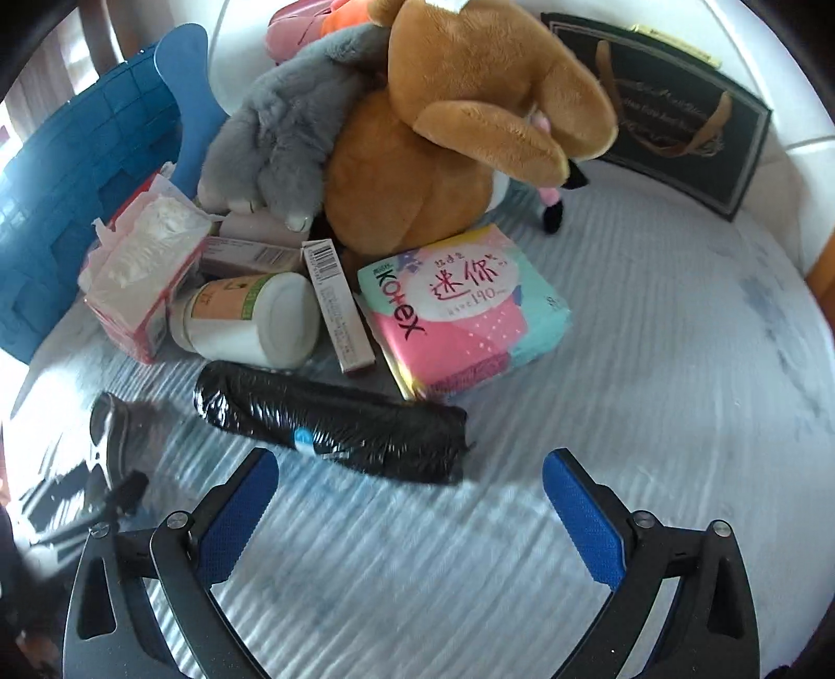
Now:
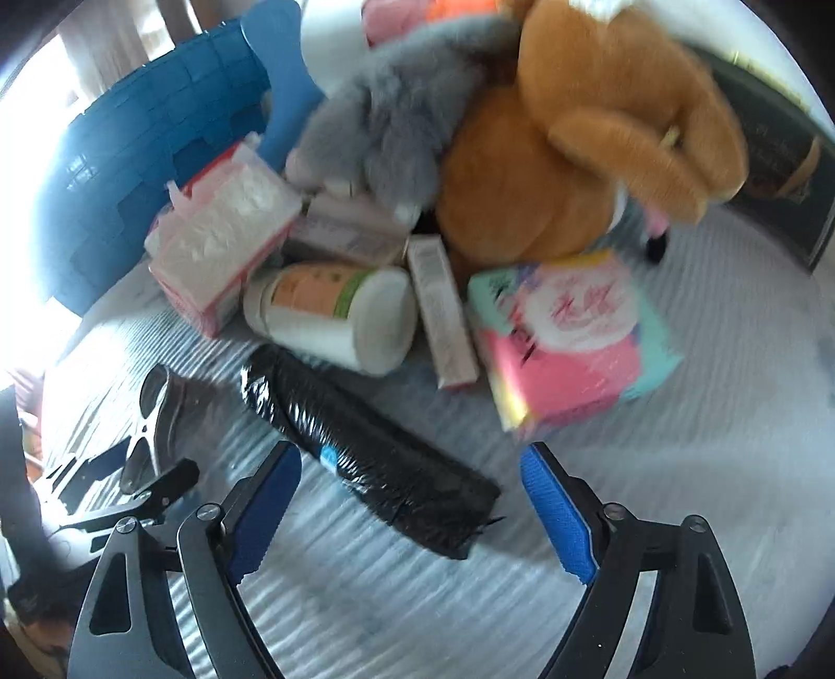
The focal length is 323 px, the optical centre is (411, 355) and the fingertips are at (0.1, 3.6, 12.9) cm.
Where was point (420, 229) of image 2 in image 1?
[315, 234]
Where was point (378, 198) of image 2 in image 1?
[272, 210]
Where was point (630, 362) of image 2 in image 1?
[515, 322]
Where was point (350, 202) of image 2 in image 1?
[253, 218]
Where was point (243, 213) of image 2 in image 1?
[161, 238]
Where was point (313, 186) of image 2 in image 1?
[221, 207]
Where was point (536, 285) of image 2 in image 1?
[417, 266]
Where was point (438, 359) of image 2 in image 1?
[337, 346]
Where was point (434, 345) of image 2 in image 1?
[333, 334]
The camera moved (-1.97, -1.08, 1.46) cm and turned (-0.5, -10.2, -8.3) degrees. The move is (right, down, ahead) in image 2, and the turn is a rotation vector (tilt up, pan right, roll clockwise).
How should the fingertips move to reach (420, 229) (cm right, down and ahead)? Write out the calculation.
Match in image 1: (315, 234)
Lens distortion: too large to triangulate
Depth by eye ≈ 17.0 cm
Right of the camera ≈ 0.5 cm
Down from the camera ≈ -7.0 cm
From the fingertips = (right, down, depth) − fingertips = (0.5, -7.0, 17.0) − (0.1, 3.6, 12.9) = (0.4, -10.6, 4.1) cm
Would closing now pinch that exact spot? no
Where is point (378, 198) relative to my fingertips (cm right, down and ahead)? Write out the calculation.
Match in image 1: (272, 210)
Lens distortion: too large to triangulate
Depth by eye ≈ 15.5 cm
Right of the camera ≈ -1.8 cm
Down from the camera ≈ -8.3 cm
From the fingertips = (right, down, depth) − fingertips = (-1.8, -8.3, 15.5) − (0.1, 3.6, 12.9) = (-1.9, -11.9, 2.6) cm
Would closing now pinch that exact spot? no
